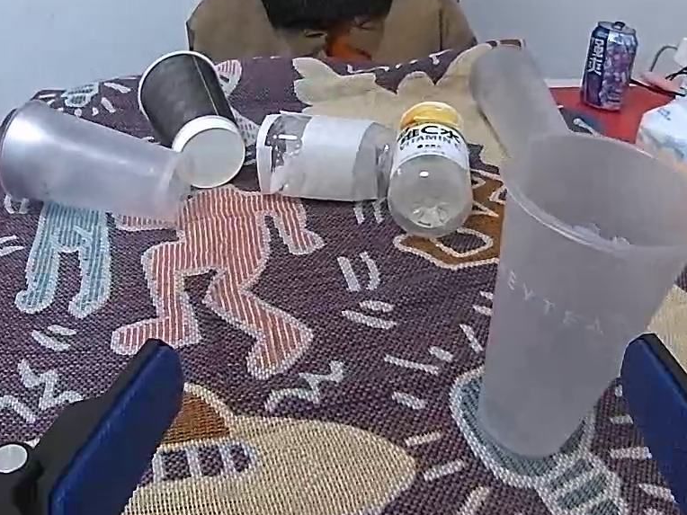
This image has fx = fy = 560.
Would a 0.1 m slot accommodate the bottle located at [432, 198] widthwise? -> Yes
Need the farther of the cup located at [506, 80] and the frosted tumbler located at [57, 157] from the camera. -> The cup
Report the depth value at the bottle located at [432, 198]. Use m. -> Roughly 0.399 m
